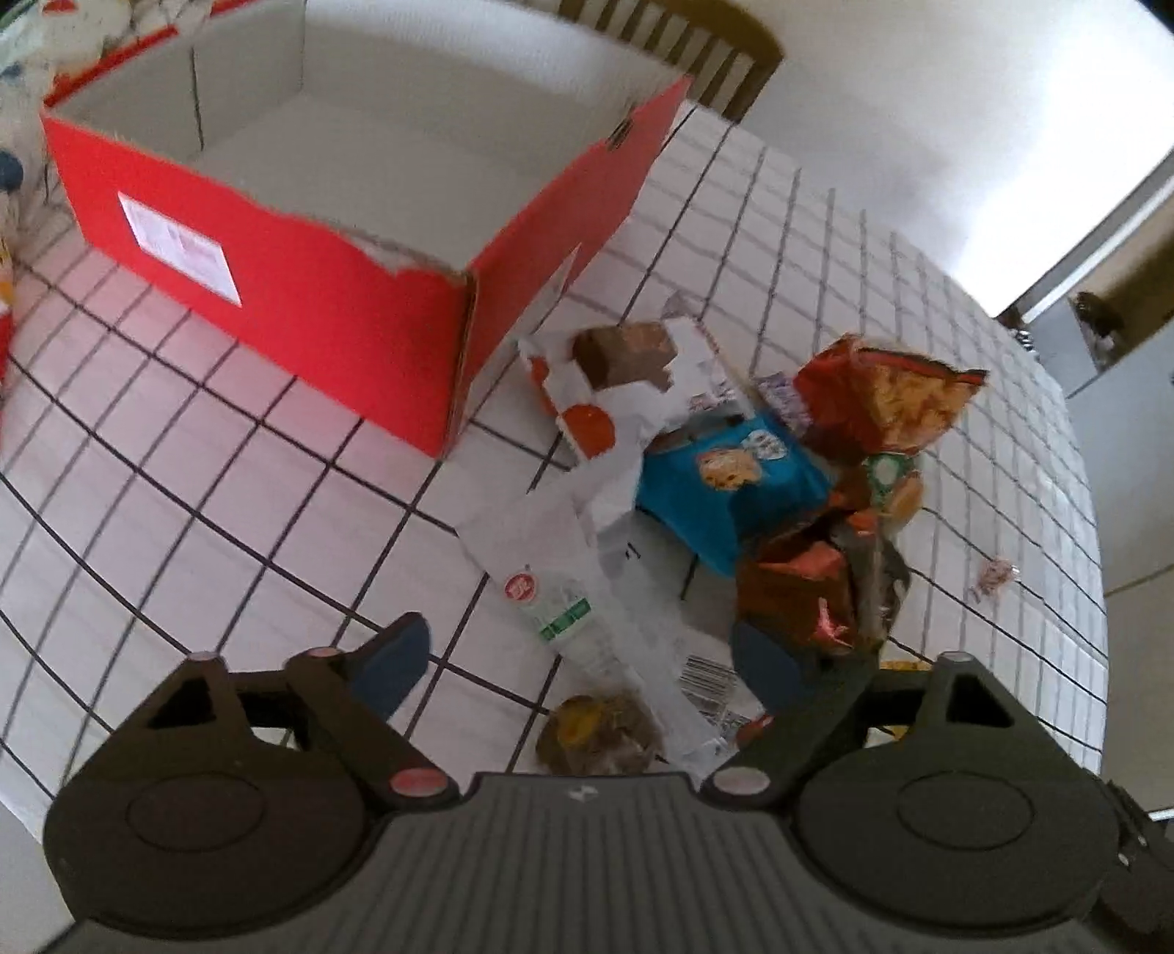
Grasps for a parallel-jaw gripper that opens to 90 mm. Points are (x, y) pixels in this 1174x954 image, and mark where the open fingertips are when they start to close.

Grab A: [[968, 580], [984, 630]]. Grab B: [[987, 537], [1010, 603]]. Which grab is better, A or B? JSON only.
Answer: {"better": "B", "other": "misses"}

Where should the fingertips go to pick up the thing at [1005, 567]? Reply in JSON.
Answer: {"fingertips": [[984, 547], [1002, 602]]}

